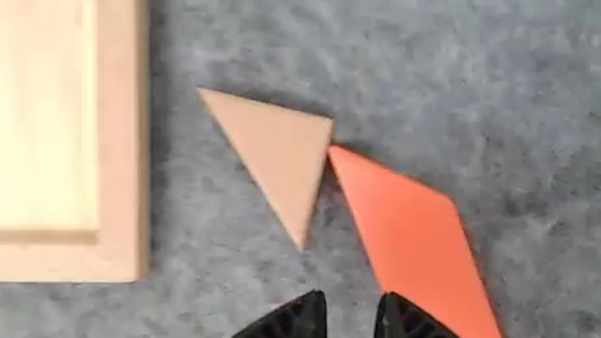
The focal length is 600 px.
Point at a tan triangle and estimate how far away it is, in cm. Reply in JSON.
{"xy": [277, 152], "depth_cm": 15.1}
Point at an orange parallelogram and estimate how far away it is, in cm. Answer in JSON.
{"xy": [419, 248], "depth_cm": 16.0}
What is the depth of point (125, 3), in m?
0.147
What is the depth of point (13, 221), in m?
0.157
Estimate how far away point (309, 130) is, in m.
0.151
